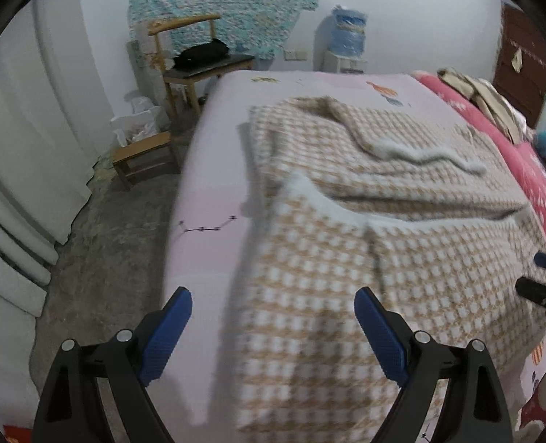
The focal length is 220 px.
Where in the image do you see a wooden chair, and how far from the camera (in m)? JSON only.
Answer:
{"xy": [190, 73], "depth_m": 0.760}

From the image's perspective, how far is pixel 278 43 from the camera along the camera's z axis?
118.8 cm

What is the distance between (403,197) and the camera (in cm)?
16.3

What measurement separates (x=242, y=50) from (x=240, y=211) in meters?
1.527

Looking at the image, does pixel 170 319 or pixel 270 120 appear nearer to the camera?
pixel 170 319

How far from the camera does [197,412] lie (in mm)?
102

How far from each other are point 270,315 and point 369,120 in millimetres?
243

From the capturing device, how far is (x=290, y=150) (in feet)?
0.623

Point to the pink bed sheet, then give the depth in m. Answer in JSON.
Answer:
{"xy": [212, 191], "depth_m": 0.216}

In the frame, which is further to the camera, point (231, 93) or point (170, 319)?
point (231, 93)

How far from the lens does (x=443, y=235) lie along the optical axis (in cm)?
14.4

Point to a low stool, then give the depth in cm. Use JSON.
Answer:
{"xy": [143, 161], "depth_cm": 88.3}

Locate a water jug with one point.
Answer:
[349,35]

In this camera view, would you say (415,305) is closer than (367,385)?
No

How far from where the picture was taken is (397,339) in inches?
2.45

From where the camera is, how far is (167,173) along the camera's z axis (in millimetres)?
937

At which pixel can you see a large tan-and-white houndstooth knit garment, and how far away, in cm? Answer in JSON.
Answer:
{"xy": [379, 263], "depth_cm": 14.3}

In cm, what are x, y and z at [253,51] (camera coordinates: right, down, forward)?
(-12.8, -117.1, 120.1)

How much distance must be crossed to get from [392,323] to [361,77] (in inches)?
24.49

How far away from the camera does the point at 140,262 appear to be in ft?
2.214

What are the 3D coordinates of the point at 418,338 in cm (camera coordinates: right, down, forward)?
(5.3, 4.1, 6.0)

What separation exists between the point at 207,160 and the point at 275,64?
60.73 inches
